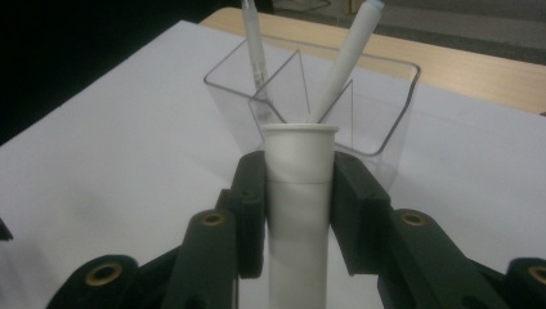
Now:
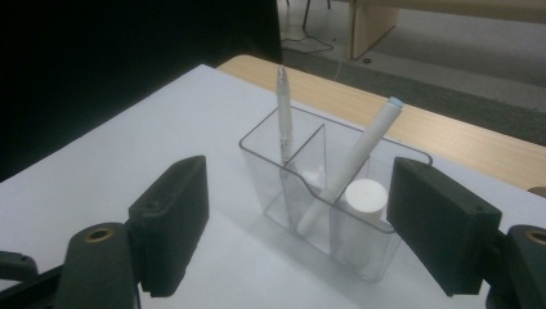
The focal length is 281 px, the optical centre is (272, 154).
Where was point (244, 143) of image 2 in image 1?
[209, 78]
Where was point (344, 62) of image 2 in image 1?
[342, 17]
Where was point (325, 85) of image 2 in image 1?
[313, 29]
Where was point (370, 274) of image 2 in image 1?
hidden
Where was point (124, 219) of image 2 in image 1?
[105, 181]
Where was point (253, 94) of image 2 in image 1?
[235, 45]
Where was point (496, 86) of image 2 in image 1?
[508, 28]
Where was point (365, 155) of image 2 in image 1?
[344, 76]
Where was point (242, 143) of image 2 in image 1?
[207, 78]
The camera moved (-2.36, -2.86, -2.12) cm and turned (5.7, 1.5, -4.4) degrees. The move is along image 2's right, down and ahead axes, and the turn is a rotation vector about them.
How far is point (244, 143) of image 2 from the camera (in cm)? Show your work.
Match in image 1: (209, 78)
Lens distortion: small
With the camera's turn undone = (209, 78) rotated by (-5.7, -1.5, 4.4) degrees = (208, 102)
Disparity in y = 102 − 143 = -41 px
Pixels from centre = 102 − 154 = -52 px
Depth = (focal length × move down − pixels from centre × move ahead) / disparity = (281 × (-2.86) − (-52) × (-2.12)) / (-41) = (-803.66 − 110.24) / (-41) = -913.9 / (-41) = 22.3 cm
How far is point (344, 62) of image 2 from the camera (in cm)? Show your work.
Match in image 1: (342, 17)
Lens distortion: small
With the camera's turn undone = (342, 17) rotated by (-5.7, -1.5, 4.4) degrees = (340, 56)
Disparity in y = 56 − 62 = -6 px, too small to triangulate
Depth by eye ≈ 174.8 cm
